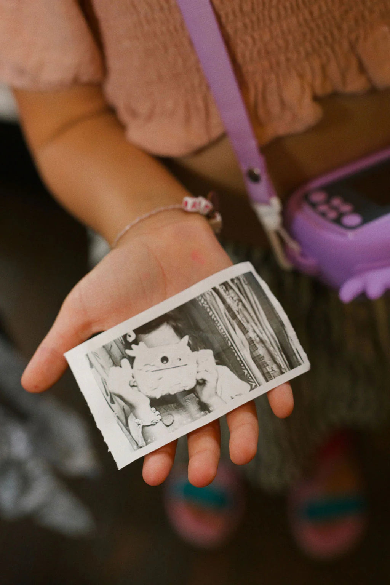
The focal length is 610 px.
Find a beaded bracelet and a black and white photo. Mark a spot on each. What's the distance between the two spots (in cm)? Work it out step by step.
Beaded bracelet: pixel (184, 206), depth ≈ 27.2 cm
Black and white photo: pixel (186, 361), depth ≈ 24.6 cm
Difference in the image plane ≈ 6.6 cm
Depth difference = 27.2 - 24.6 = 2.6 cm
Straight-line distance = sqrt(difference in the image plane^2 + depth difference^2) = sqrt(6.6^2 + 2.6^2) = 7.1 cm
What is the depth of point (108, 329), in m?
0.252
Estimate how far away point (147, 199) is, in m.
0.277
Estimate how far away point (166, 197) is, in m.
0.277
